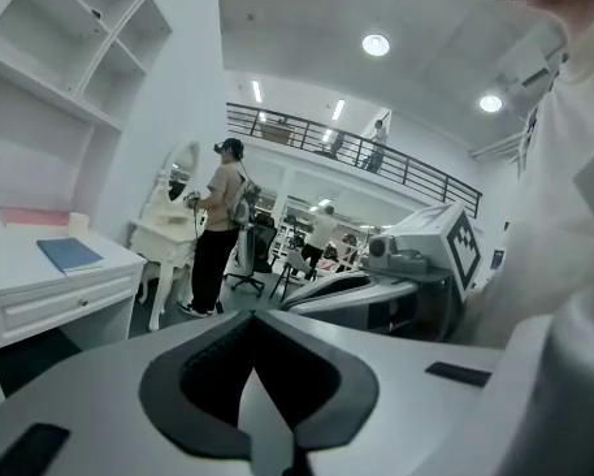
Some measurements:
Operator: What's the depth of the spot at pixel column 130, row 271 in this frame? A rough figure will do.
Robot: 0.6m
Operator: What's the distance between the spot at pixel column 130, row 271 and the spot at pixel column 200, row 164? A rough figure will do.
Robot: 1.6m
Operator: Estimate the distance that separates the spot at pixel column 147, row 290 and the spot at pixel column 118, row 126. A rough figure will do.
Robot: 1.5m
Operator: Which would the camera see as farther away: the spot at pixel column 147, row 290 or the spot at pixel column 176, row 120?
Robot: The spot at pixel column 147, row 290
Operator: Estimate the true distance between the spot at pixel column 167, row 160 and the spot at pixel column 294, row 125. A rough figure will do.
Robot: 3.7m
